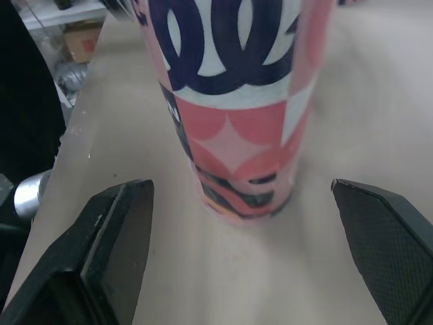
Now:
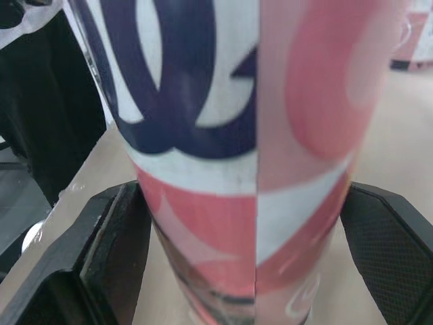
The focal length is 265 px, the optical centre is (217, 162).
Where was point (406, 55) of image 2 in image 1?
out of view
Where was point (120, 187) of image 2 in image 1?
on the gripper
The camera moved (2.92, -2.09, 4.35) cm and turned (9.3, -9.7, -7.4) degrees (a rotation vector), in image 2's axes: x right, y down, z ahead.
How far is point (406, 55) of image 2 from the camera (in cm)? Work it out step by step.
Same point in image 1: out of view, so can't triangulate
Depth by eye ≈ 25.3 cm
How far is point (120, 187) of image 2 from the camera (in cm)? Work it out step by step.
Same point in image 1: it moves with the camera, so can't triangulate
Depth by eye ≈ 7.8 cm
